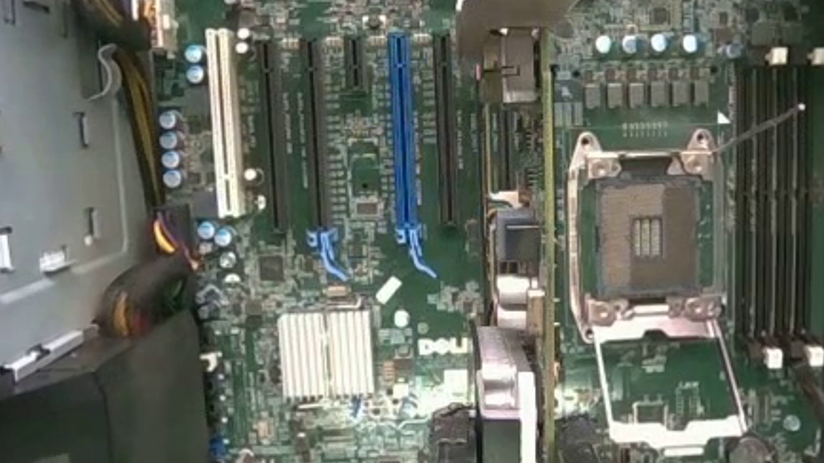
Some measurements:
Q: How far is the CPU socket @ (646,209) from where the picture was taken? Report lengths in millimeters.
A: Depth: 358 mm.
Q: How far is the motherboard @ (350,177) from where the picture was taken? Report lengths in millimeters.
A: Depth: 353 mm.
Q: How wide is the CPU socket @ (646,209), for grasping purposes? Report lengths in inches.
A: Somewhere near 3.0 in.
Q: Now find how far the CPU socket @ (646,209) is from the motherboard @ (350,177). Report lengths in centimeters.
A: Just about 14.2 cm.
